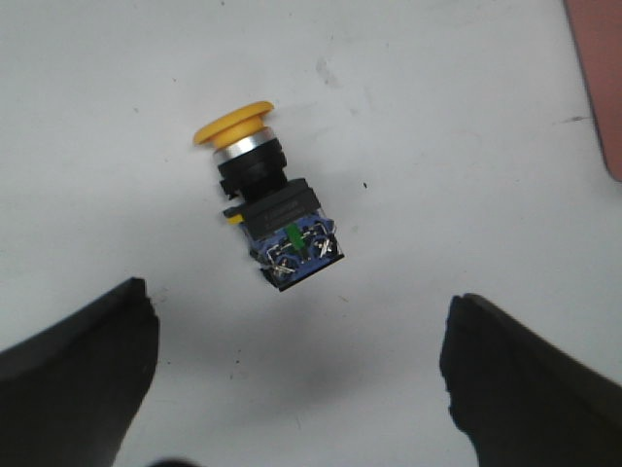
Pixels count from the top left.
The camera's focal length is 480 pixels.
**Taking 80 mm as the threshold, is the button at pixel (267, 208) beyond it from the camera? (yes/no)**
Yes.

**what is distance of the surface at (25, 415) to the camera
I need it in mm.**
~67 mm.

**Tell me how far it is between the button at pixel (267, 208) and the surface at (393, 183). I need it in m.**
~0.075 m.

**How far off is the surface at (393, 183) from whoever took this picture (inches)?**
~9.5 in.

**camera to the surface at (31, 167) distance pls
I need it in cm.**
~20.4 cm.

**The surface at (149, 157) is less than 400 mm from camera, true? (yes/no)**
Yes.

